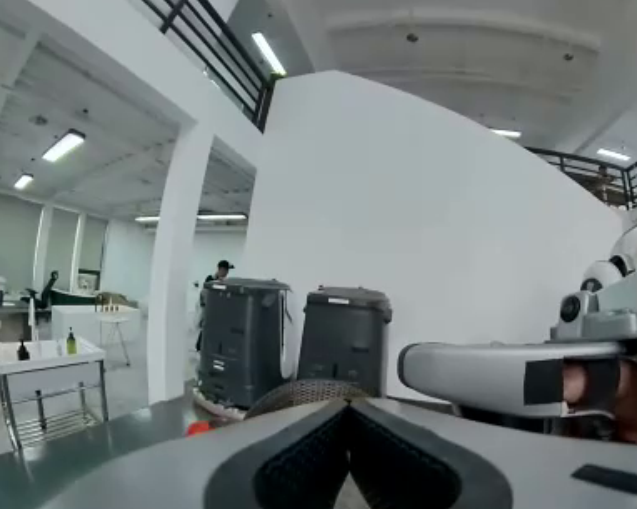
> Determine whether pixel (334,237) is positioned farther from the camera than pixel (199,236).
No.
> Which is closer to where the photo was taken from, pixel (446,284) or pixel (234,404)?
Pixel (234,404).
> I'd like the distance from the camera to pixel (494,161). No need to be exact.
Approx. 2.0 m.
> Pixel (494,161) to pixel (334,237), how far? No need to be exact.
Approx. 1.7 m.
